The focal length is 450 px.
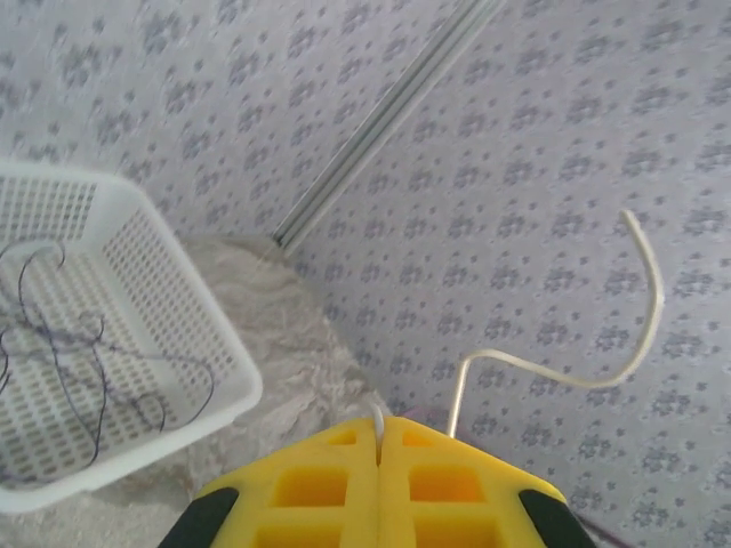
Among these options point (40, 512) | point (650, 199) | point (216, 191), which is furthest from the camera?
point (216, 191)

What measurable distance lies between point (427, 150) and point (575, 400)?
0.49 metres

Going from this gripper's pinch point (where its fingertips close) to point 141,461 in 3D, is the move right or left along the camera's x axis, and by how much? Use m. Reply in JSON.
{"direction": "left", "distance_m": 0.187}

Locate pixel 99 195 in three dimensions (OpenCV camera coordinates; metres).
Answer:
(-0.338, -0.098, 0.553)

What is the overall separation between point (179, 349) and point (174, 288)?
74 millimetres

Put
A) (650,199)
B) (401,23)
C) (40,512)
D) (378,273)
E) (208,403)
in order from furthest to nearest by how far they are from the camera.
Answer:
(378,273), (401,23), (650,199), (208,403), (40,512)

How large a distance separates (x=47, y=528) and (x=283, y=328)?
0.42 meters

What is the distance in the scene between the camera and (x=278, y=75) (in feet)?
2.02

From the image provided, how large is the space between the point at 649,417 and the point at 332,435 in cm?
72.8

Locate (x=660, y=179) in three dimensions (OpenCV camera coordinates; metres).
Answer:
(0.409, -0.134, 0.627)

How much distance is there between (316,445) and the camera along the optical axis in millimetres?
77

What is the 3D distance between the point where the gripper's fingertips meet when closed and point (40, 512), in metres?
0.43

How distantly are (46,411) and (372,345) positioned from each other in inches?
22.02

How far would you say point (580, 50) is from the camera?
0.67 meters

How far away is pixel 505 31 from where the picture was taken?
72.0cm

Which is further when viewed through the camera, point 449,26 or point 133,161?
point 449,26

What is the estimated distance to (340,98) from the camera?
735mm

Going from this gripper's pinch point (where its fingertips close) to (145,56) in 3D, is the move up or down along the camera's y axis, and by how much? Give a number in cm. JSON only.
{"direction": "up", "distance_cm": 27.3}

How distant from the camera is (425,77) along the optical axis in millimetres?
778

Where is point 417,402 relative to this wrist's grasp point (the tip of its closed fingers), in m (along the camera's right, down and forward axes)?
(0.086, 0.205, 0.750)

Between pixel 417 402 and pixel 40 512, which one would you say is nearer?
pixel 40 512

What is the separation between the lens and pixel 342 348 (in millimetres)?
820

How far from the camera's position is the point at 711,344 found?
1.998ft

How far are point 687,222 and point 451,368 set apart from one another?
0.42 meters

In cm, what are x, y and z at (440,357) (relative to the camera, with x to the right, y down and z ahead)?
(12.6, 15.1, 81.5)

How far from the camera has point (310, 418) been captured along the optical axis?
2.149 ft

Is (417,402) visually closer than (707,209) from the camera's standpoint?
No
